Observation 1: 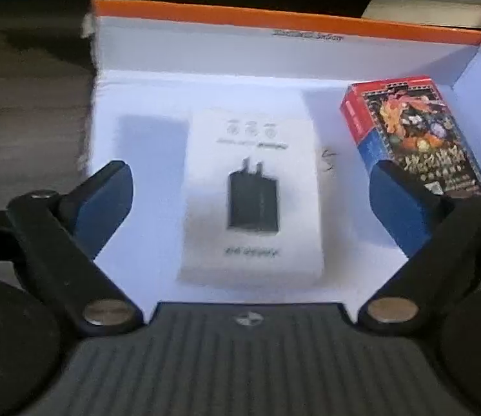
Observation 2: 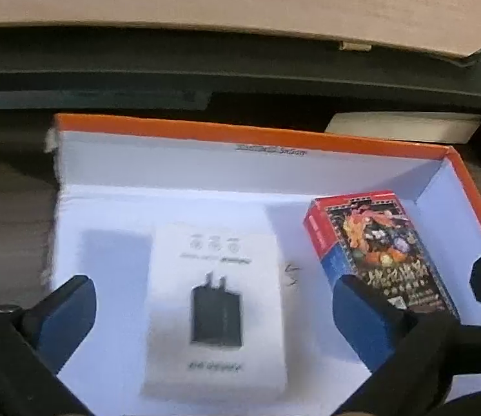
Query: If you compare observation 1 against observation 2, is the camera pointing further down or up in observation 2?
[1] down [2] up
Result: [2]
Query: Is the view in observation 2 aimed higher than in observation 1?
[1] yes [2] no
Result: [1]
